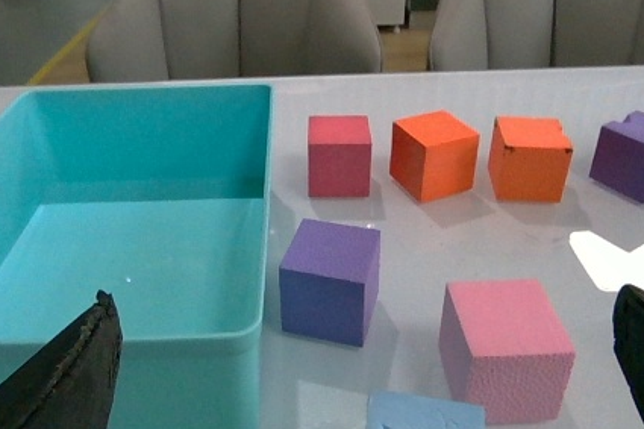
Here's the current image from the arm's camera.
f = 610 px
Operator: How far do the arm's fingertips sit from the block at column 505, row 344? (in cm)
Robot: 27.3 cm
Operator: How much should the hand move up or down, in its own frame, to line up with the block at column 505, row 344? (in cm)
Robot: down by 18.8 cm
